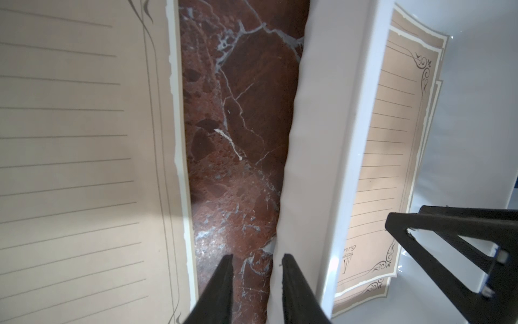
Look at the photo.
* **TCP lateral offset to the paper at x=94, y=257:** 3.6 inches to the left.
